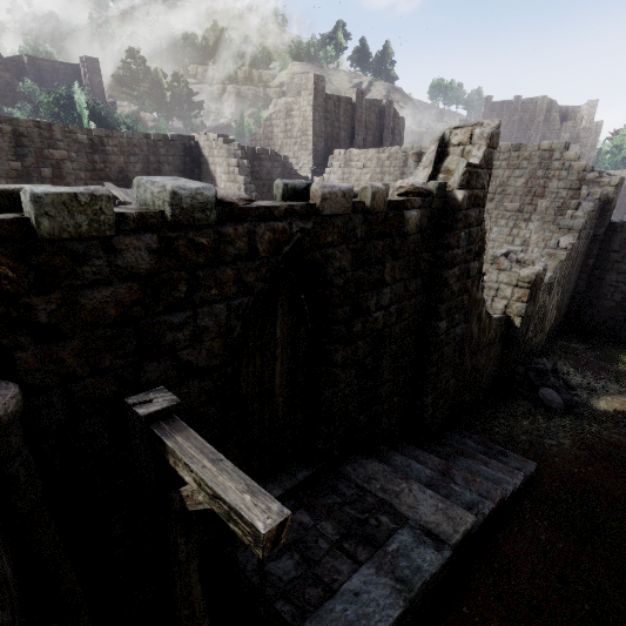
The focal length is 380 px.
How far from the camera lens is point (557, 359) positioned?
1592 cm

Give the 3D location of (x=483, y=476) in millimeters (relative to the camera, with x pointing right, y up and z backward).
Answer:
(3577, -3446, -7616)

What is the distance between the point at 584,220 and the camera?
16.0 m

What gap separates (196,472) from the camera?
2205 millimetres

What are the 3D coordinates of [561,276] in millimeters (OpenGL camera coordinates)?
(10666, 1512, -15967)

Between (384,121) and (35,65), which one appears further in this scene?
(35,65)

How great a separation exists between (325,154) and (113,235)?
30789 millimetres

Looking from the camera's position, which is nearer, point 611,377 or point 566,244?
point 611,377

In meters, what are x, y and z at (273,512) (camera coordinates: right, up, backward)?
(-0.21, -1.06, -1.94)

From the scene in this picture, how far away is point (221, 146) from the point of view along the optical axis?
21.6 meters

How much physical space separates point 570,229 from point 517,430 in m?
10.0

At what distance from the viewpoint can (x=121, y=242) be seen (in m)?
3.26

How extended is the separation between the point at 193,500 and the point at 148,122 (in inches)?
3638

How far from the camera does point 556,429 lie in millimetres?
10940

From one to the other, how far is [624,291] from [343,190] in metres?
20.4

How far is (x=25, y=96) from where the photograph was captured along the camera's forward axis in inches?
1347

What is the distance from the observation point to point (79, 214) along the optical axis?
2.93m

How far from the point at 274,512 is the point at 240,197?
126 inches

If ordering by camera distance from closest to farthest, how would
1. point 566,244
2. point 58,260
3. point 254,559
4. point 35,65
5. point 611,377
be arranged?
point 58,260 < point 254,559 < point 611,377 < point 566,244 < point 35,65

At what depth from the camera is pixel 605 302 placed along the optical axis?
62.5ft

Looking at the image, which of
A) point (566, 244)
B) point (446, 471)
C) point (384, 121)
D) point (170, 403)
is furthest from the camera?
point (384, 121)

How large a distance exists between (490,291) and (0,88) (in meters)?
42.2
